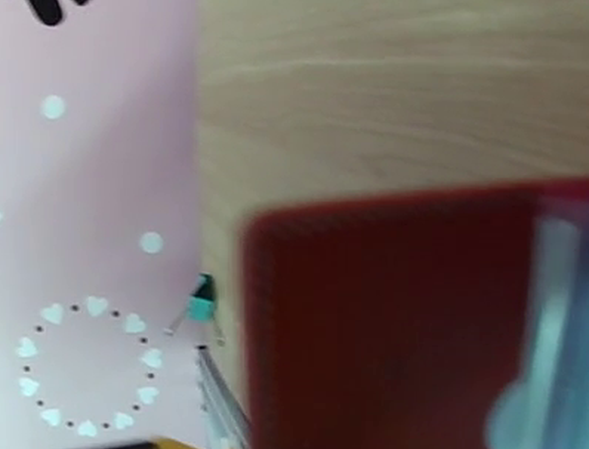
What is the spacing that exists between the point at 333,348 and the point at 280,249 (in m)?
0.022

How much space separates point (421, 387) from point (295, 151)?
209 millimetres

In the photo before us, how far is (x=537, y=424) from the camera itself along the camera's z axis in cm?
12.9

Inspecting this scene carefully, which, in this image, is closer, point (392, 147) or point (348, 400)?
point (348, 400)

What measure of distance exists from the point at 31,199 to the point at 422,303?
0.554 m

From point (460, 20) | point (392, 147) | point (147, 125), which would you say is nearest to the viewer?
point (460, 20)

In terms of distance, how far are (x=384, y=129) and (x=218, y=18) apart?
0.920 feet

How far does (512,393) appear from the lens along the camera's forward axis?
12.6 cm

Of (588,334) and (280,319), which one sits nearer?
(280,319)

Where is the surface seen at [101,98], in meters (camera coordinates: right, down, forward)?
(-0.192, -0.122, 0.577)

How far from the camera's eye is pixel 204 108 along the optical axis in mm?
511

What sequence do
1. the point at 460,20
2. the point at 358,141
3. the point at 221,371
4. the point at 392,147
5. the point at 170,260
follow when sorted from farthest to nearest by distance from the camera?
1. the point at 170,260
2. the point at 221,371
3. the point at 358,141
4. the point at 392,147
5. the point at 460,20

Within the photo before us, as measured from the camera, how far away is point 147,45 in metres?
0.575

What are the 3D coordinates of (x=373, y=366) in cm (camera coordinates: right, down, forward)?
(1.4, 2.5, 10.8)

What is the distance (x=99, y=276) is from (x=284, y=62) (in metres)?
0.387

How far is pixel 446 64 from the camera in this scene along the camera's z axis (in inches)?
7.12

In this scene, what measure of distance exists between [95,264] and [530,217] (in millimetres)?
566

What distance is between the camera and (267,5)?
341mm

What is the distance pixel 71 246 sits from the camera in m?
0.604

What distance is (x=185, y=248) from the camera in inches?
25.16

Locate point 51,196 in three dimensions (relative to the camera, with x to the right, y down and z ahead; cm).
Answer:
(-24.6, -3.0, 58.5)

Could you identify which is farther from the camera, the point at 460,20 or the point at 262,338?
the point at 460,20

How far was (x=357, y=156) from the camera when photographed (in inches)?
9.63
